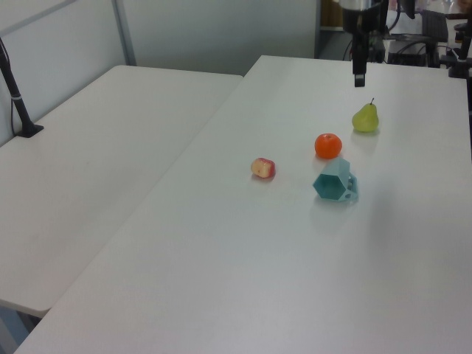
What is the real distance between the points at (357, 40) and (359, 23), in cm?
3.6
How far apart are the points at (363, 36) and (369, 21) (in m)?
0.031
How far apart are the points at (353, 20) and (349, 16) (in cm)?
1.2
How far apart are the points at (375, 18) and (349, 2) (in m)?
0.066
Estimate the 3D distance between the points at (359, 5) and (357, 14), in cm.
2.4
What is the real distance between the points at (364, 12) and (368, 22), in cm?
2.2
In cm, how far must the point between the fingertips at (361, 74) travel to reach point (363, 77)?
5.4
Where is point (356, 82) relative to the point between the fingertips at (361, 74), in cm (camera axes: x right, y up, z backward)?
-2.3, -2.7, 4.7
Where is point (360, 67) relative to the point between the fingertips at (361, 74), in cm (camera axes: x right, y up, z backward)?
-2.3, -0.2, 7.9
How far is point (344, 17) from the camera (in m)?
0.924
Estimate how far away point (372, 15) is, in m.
0.899
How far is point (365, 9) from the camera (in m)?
0.908
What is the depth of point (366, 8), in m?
0.892
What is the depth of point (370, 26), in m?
0.913
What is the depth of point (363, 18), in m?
0.899
